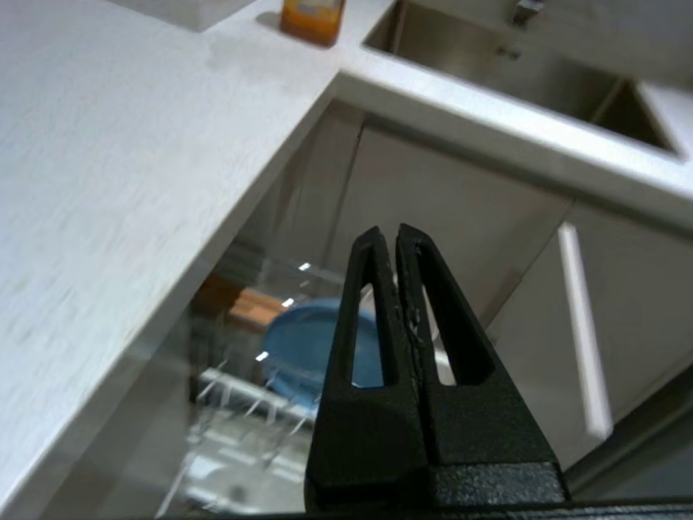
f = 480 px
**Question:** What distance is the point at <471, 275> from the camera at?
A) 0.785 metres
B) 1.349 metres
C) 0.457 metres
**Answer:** A)

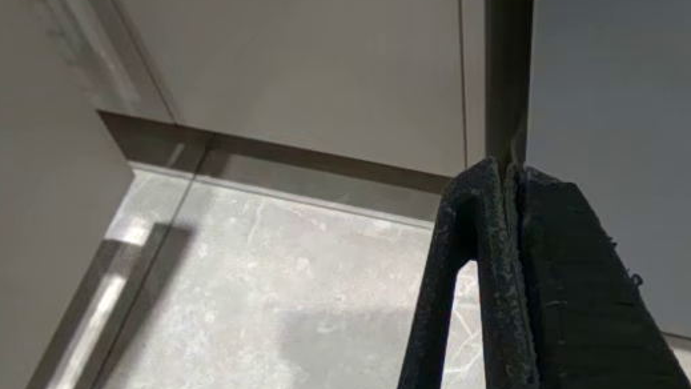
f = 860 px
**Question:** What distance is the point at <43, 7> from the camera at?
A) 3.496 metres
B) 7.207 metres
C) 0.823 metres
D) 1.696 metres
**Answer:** C)

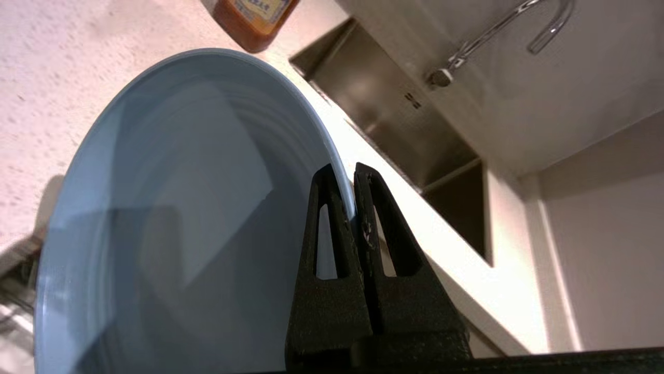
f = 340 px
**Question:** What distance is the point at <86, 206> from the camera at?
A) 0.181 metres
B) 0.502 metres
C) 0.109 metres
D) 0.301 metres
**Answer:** A)

